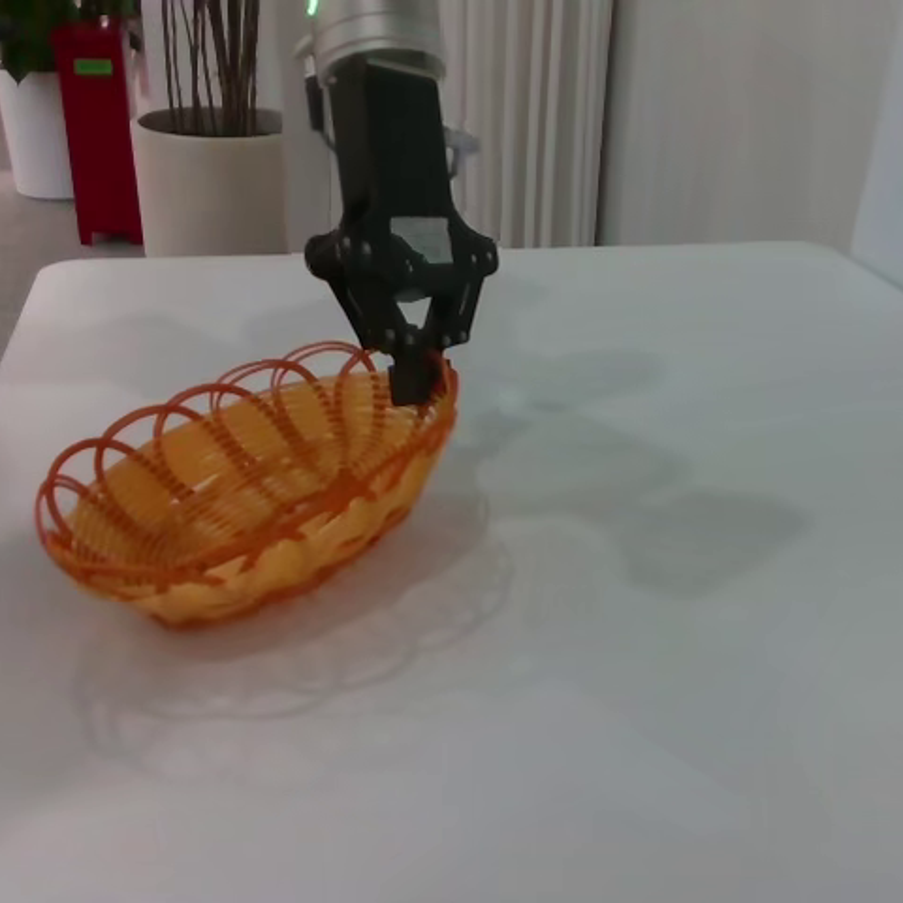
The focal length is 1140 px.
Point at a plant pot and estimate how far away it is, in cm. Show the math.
Position in the image: (32, 108)
Edge pixels: (25, 77), (44, 198)
Span in pixels = sqrt((44 - 25)^2 + (198 - 77)^2) = 122 px
Real span: about 36.2 cm
Depth = focal length * real span / span in pixels = 1140 * 36.2 / 122 = 338.3 cm
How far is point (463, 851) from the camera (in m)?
0.327
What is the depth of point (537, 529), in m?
0.491
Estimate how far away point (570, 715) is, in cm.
38.2
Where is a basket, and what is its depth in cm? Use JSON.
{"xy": [273, 469], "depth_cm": 50.2}
